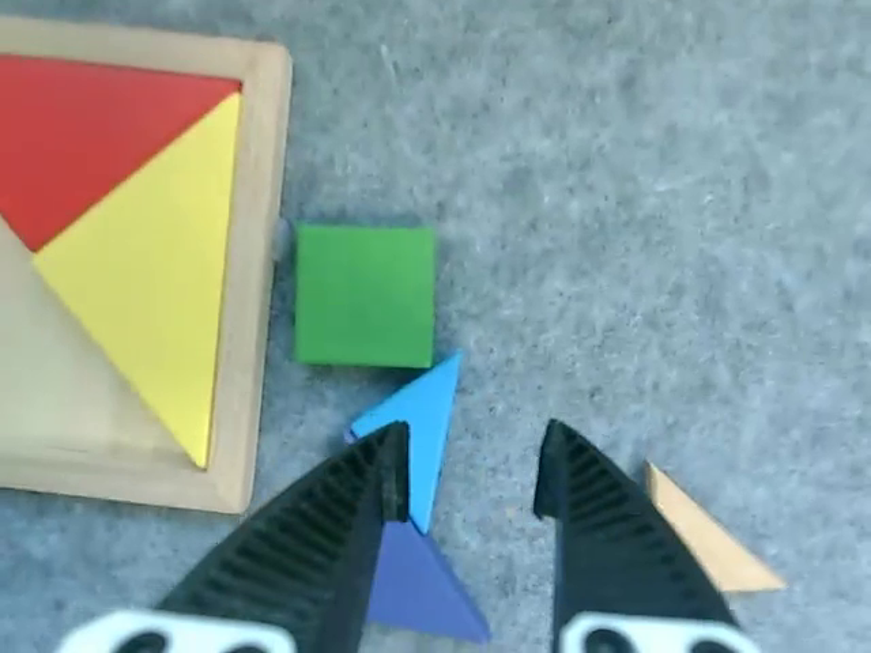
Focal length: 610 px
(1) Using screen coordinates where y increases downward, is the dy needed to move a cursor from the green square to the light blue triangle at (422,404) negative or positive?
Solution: positive
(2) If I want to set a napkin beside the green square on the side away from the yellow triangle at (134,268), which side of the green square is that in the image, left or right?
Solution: right
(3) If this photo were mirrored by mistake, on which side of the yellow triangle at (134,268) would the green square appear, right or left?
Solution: left
